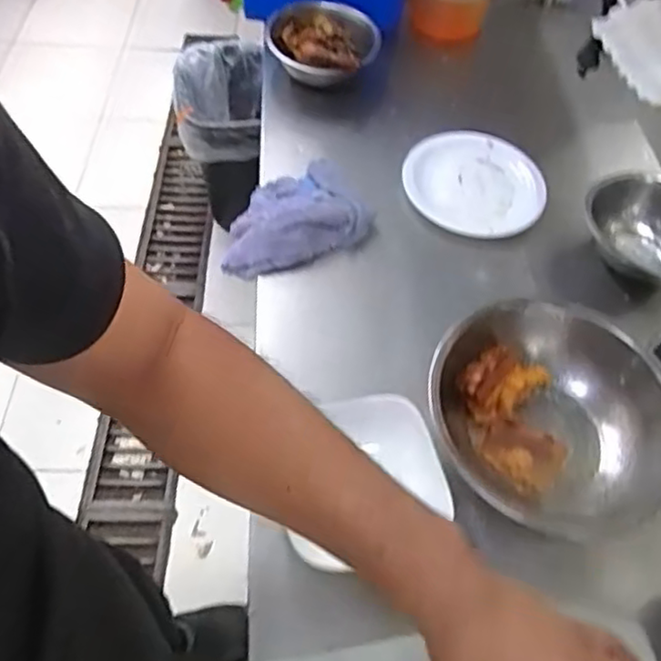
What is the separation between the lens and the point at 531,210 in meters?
0.849

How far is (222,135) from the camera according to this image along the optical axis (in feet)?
5.021

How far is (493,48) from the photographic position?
119.7cm

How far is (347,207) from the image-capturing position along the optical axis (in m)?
0.802

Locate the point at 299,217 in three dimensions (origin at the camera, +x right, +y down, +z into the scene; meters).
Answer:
(-0.035, -0.136, 0.764)

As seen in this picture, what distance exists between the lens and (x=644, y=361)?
0.635 meters

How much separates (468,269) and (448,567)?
48.9cm

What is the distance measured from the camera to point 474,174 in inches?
35.07

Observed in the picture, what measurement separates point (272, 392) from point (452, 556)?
14.7 centimetres

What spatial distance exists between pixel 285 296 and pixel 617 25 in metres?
0.538

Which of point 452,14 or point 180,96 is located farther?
point 180,96

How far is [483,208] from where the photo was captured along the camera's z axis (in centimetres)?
85.9

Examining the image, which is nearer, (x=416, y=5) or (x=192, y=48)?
(x=416, y=5)

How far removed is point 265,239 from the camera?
762mm

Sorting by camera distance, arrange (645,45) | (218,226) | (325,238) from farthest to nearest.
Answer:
(218,226), (325,238), (645,45)

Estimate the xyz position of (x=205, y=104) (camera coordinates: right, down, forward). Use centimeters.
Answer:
(-33.3, -60.8, 170.6)

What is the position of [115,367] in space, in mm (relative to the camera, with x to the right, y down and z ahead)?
(-130, 20, 402)

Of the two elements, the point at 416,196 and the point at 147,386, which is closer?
the point at 147,386

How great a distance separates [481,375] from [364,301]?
0.224 m

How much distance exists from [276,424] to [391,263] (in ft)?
1.485

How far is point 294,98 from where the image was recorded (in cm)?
96.7

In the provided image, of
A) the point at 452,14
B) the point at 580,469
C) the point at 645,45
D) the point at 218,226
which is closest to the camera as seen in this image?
the point at 645,45

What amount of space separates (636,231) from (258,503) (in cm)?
63.9
